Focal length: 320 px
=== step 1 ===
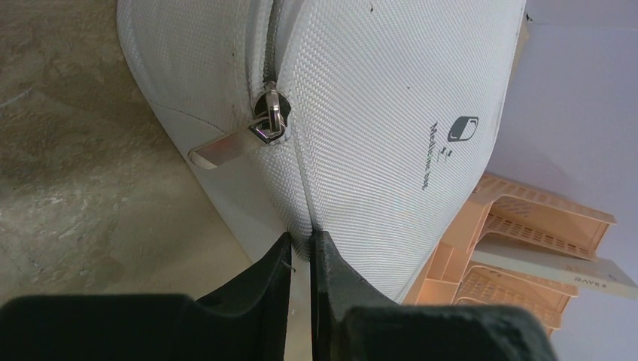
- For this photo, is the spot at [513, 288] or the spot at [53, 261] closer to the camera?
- the spot at [53, 261]
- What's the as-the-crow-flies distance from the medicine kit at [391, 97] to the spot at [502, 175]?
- 77.7 cm
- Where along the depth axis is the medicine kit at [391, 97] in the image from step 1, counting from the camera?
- 14.7 cm
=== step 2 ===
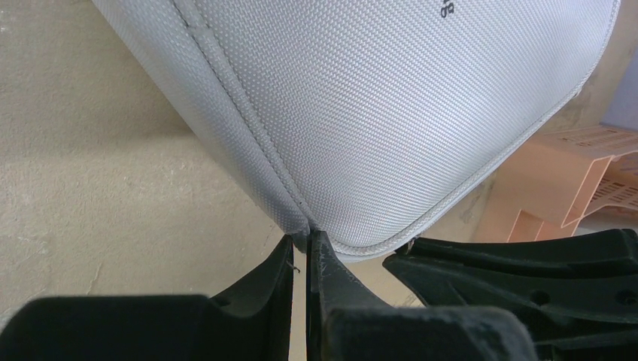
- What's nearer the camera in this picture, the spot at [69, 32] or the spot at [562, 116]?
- the spot at [69, 32]
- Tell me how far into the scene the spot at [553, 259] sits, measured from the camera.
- 17.1 cm
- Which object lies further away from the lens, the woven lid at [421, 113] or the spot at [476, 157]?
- the spot at [476, 157]
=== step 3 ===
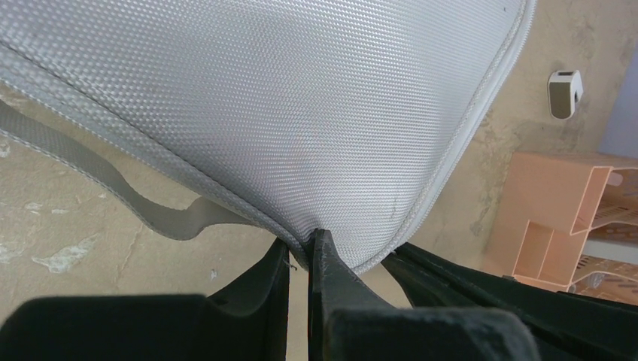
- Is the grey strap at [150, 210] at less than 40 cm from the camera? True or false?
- true
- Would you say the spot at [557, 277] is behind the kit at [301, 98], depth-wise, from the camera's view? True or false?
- true
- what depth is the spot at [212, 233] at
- 22.4 cm
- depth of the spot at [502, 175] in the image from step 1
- 80.4 cm
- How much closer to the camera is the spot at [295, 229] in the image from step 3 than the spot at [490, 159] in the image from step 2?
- 5.3 cm
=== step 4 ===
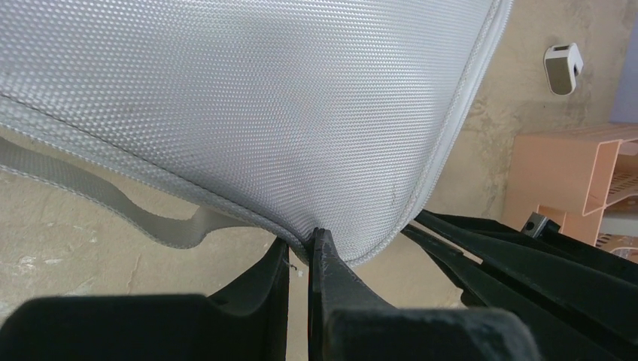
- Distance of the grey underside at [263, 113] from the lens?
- 11.5 cm
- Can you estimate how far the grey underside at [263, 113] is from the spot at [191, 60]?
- 2.8 cm
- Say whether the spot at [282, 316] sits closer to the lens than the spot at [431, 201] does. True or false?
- true
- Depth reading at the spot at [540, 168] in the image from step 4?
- 39.2 cm
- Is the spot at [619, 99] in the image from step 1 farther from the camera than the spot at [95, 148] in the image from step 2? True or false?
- true
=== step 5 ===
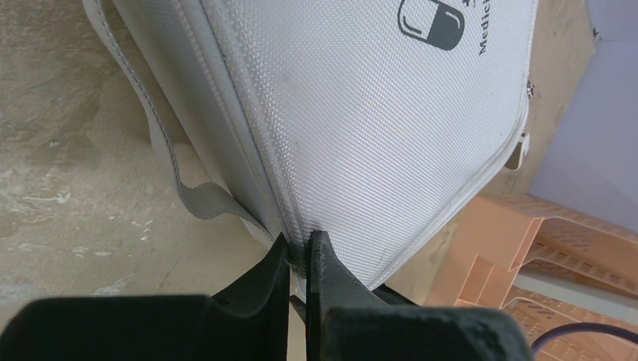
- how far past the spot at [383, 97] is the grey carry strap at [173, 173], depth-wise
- 2.7 cm
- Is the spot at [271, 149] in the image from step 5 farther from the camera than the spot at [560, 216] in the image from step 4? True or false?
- false
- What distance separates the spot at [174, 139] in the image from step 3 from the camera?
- 10.0 cm
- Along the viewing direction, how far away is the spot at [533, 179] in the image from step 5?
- 70.4 cm
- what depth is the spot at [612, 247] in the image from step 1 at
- 68.2 cm
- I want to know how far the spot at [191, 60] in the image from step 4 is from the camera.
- 9.9 cm
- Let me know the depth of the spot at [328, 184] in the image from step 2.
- 13.6 cm
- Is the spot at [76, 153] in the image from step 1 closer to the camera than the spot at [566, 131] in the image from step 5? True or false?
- true
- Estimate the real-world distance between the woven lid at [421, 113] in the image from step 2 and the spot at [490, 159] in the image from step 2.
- 7.0 cm
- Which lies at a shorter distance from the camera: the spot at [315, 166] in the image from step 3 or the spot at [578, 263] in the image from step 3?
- the spot at [315, 166] in the image from step 3
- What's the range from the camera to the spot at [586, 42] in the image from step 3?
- 45.6 cm
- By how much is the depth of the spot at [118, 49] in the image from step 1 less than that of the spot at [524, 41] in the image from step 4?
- 24.6 cm
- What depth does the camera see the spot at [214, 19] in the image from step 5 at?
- 10.0 cm
